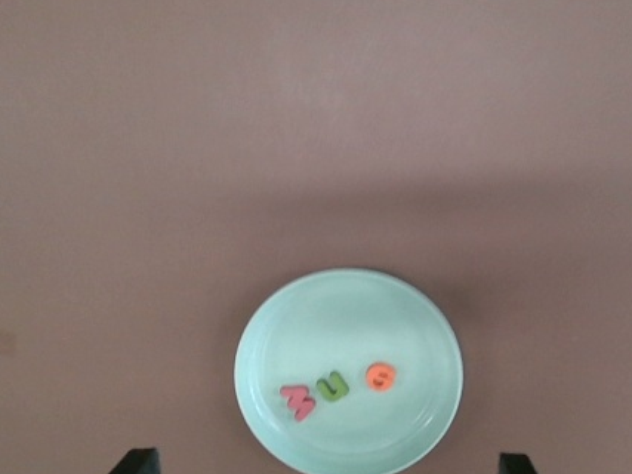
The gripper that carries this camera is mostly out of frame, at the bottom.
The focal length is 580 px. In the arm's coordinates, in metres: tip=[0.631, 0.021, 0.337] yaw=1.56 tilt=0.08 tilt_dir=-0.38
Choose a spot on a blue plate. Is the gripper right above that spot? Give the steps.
Blue plate: pixel (363, 422)
Going straight down, the gripper lands at: (367, 247)
Offset right in the image ~ -0.006 m
Offset up in the image ~ -0.164 m
Image right, in the arm's axes = (cos(yaw), sin(yaw)) = (cos(1.56), sin(1.56)) = (0.011, 1.000)
Image up, in the arm's axes = (-sin(yaw), cos(yaw)) = (-1.000, 0.011)
Move = offset right * image right + offset up * image up = -0.006 * (0.011, 1.000) + (-0.164) * (-1.000, 0.011) = (0.164, -0.008) m
Target = tip + move = (0.631, 0.021) + (0.164, -0.008) = (0.795, 0.013) m
Distance to move = sqrt(0.164**2 + (-0.008)**2) = 0.164 m
Lined up (within 0.02 m)? 0.164 >= 0.02, so no
